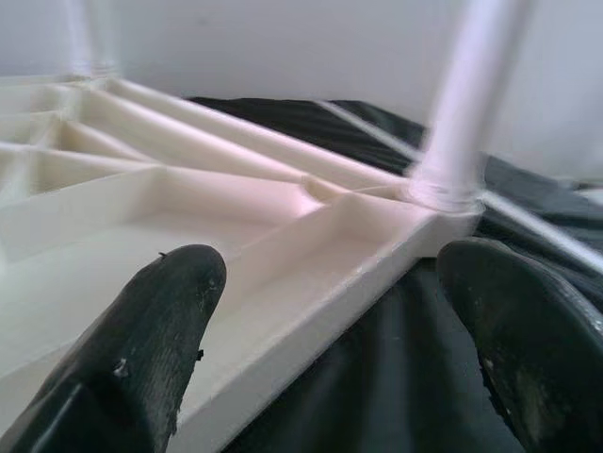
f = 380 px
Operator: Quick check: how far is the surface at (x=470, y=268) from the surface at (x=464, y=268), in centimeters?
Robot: Approximately 0.2 cm.
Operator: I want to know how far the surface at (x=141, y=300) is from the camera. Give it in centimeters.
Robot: The surface at (x=141, y=300) sits about 6.7 cm away.
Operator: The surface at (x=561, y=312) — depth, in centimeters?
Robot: Close to 6.4 cm.
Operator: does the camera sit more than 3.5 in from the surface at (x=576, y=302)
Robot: no
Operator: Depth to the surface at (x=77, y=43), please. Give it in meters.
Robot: Roughly 0.505 m.
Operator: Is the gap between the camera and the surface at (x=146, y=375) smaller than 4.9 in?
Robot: yes
